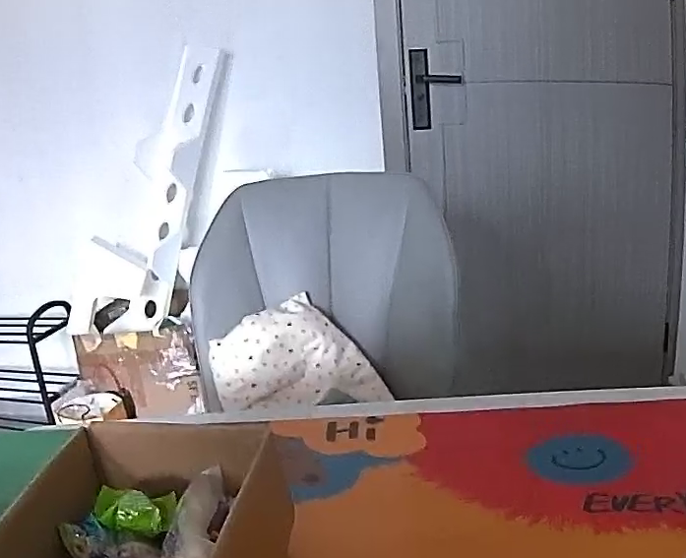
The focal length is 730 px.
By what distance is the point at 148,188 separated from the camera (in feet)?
7.336

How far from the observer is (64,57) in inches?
85.21

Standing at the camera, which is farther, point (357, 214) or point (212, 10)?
point (212, 10)

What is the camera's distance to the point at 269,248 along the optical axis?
1324 mm

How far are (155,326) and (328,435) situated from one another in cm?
148.4

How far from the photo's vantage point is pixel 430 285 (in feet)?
4.027

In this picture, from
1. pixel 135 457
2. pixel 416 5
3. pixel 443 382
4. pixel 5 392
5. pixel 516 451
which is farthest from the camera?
pixel 5 392

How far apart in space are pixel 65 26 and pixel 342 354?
1579mm

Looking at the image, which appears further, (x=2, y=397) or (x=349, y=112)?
(x=2, y=397)

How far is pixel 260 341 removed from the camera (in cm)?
120.2

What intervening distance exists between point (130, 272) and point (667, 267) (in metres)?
1.626

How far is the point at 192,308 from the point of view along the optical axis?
4.229 feet

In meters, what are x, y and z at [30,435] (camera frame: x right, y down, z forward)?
(-0.360, 0.166, 0.772)

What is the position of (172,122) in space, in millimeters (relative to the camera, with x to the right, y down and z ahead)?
(-508, -473, 2127)

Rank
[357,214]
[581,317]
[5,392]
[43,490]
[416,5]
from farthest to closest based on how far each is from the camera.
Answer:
[5,392], [581,317], [416,5], [357,214], [43,490]

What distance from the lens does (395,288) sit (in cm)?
128.1

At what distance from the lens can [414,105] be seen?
209.0cm

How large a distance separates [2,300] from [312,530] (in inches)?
86.93

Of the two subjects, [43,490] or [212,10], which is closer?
[43,490]

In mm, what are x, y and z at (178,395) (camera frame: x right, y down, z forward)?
(-474, 322, 2057)

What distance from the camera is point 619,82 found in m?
1.990

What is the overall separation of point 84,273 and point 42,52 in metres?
0.736

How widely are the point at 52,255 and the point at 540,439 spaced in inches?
80.88
